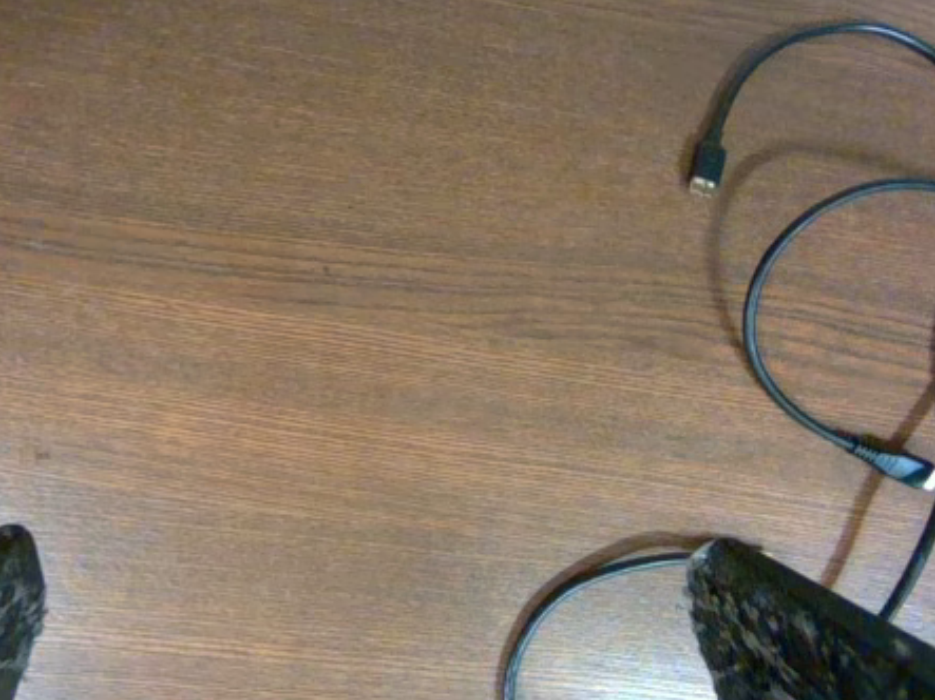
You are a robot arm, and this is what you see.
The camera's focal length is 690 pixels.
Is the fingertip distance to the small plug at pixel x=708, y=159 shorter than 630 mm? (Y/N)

Y.

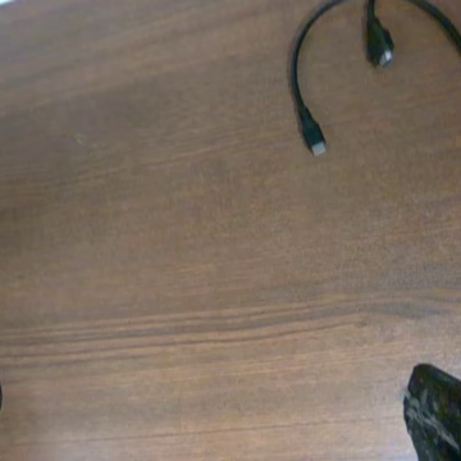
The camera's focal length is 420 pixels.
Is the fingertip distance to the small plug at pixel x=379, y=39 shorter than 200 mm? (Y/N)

N.

